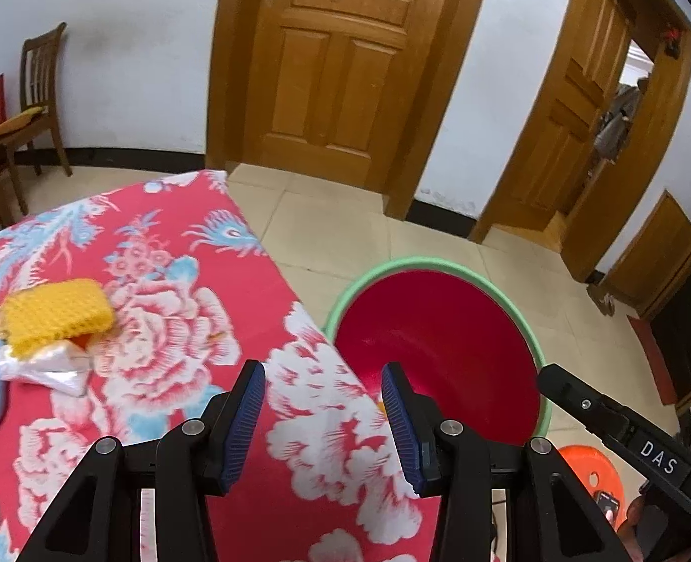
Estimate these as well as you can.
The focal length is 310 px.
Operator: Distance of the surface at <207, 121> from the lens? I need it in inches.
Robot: 44.3 in or so.
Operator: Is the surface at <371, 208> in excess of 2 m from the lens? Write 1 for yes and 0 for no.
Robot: 0
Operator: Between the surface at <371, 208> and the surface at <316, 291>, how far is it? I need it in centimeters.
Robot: 62.4 cm or so.
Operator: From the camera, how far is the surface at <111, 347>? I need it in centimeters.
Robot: 16.6 cm.
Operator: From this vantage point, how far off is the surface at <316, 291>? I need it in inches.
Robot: 39.8 in from the camera.
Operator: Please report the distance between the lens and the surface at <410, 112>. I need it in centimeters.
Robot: Somewhere near 126.2 cm.
